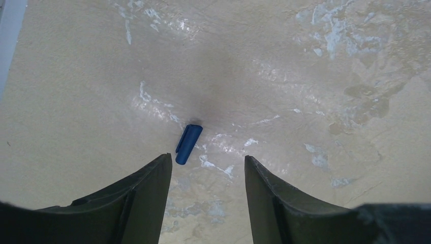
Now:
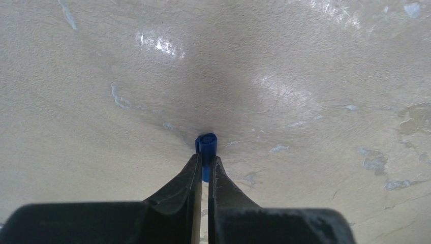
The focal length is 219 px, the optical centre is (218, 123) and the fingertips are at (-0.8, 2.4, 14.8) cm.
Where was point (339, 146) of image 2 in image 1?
[292, 142]
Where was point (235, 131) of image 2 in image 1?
[220, 125]
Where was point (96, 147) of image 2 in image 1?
[113, 134]
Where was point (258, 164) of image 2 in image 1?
[235, 157]
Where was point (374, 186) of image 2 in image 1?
[324, 184]
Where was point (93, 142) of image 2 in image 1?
[112, 128]
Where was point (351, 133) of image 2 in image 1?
[299, 131]
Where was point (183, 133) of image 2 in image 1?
[183, 124]
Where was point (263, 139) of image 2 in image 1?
[239, 132]
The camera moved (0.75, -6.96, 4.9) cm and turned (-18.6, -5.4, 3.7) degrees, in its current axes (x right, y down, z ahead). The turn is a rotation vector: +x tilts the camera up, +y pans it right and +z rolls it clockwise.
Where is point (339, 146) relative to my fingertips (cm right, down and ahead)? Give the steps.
Match in image 1: (292, 142)
Lens distortion: small
Corrected for the turn = (292, 142) rotated by (18.6, 5.4, -3.7) degrees = (317, 63)
Parallax in y = 63 − 146 = -83 px
Pixels from centre = 63 − 123 = -60 px
Depth = (focal length × move down − pixels from centre × move ahead) / parallax = (219 × (-6.96) − (-60) × 4.9) / (-83) = (-1524.24 − (-294)) / (-83) = -1230.24 / (-83) = 14.8 cm
Right of the camera = (x − centre x) × depth / focal length = (339 − 218) × 14.8 / 219 = 8.2 cm
Down from the camera = (y − centre y) × depth / focal length = (146 − 123) × 14.8 / 219 = 1.6 cm
Offset = (right, down, depth) − fingertips = (8.2, 1.6, 14.8) − (-0.8, 2.4, 14.8) = (9.0, -0.8, 0.0) cm
If I closed now, would that point be between the fingertips? no
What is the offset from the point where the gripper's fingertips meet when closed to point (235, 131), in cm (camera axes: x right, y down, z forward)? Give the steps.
Match in image 1: (220, 125)
Lens distortion: small
Corrected for the turn = (220, 125) rotated by (18.6, 5.4, -3.7) degrees = (239, 50)
Parallax in y = 50 − 131 = -81 px
Pixels from centre = 50 − 123 = -73 px
Depth = (focal length × move down − pixels from centre × move ahead) / parallax = (219 × (-6.96) − (-73) × 4.9) / (-81) = (-1524.24 − (-357.7)) / (-81) = -1166.54 / (-81) = 14.4 cm
Right of the camera = (x − centre x) × depth / focal length = (235 − 218) × 14.4 / 219 = 1.1 cm
Down from the camera = (y − centre y) × depth / focal length = (131 − 123) × 14.4 / 219 = 0.5 cm
Offset = (right, down, depth) − fingertips = (1.1, 0.5, 14.4) − (-0.8, 2.4, 14.8) = (1.9, -1.9, -0.4) cm
If I closed now, would that point be between the fingertips? maybe
